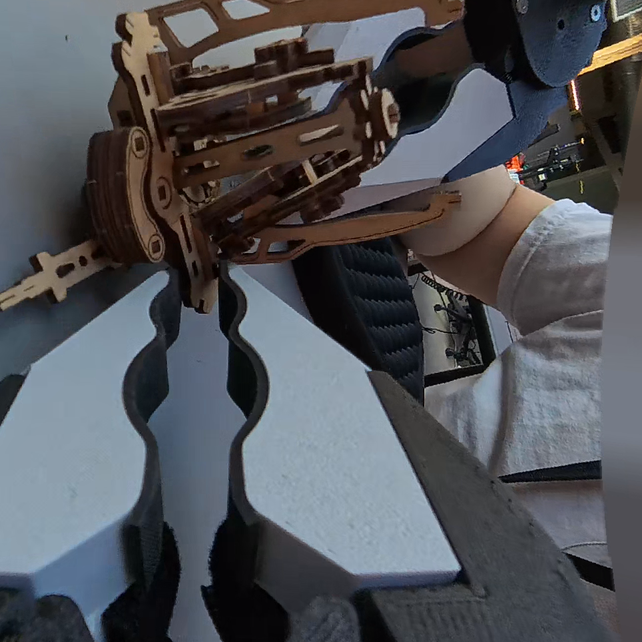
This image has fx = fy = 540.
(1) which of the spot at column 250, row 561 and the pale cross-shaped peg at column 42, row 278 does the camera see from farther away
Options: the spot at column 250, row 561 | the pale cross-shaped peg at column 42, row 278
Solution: the pale cross-shaped peg at column 42, row 278
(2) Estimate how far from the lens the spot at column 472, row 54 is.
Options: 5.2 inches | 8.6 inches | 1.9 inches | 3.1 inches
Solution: 8.6 inches
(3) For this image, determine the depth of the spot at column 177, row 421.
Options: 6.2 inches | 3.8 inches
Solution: 6.2 inches
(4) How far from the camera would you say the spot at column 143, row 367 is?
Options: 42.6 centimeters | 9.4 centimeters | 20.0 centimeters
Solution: 9.4 centimeters
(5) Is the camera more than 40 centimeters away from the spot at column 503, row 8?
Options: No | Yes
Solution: No
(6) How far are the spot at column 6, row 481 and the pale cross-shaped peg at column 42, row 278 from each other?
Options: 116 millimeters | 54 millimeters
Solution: 54 millimeters
